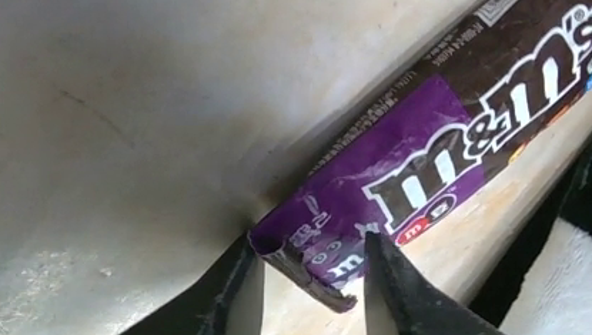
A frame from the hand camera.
* **pixel [551, 49] distance to camera:** 14.3 centimeters.
* **far object pixel [173, 263] vs pixel [216, 79]:** Pixel [173, 263].
* **pixel [57, 325] camera depth:** 12.5 centimeters.
* **lens-to-pixel [183, 9] distance:** 9.2 centimeters.
